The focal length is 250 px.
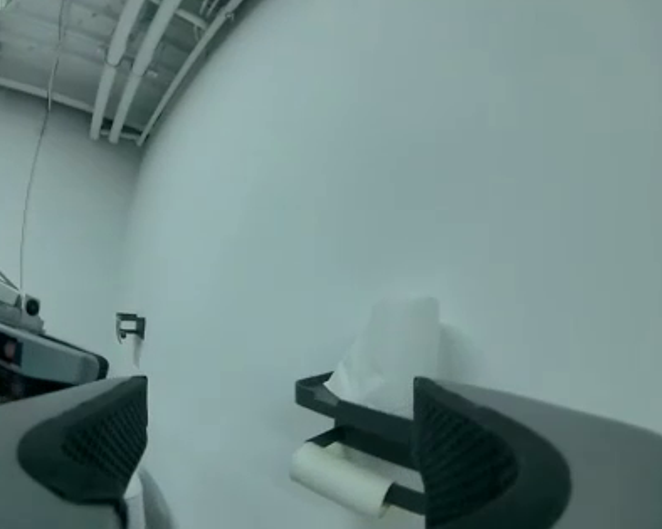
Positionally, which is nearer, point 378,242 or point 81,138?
point 378,242

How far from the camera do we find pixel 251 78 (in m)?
0.66

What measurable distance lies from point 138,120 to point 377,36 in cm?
223.9

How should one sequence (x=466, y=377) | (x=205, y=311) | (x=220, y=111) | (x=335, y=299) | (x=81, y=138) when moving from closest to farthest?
1. (x=466, y=377)
2. (x=335, y=299)
3. (x=205, y=311)
4. (x=220, y=111)
5. (x=81, y=138)

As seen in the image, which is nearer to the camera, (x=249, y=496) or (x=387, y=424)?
(x=387, y=424)

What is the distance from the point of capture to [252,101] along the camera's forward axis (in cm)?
61.3

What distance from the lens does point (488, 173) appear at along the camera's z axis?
25.9 centimetres

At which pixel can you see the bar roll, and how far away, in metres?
(341, 479), 0.192 metres

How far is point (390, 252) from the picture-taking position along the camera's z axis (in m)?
0.32

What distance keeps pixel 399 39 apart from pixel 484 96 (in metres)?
0.20

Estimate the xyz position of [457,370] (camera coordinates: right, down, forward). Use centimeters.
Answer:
(13.2, 10.6, 24.6)

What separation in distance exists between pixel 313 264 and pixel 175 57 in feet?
6.55

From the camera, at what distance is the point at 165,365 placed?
0.67 m

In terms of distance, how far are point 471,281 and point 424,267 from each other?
0.05 metres

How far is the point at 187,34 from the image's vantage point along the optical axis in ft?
3.69

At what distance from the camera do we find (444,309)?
10.51 inches

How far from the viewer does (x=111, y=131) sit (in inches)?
54.89

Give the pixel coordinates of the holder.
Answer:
(363,422)

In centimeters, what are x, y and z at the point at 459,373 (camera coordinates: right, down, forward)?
(13.3, 10.9, 24.4)
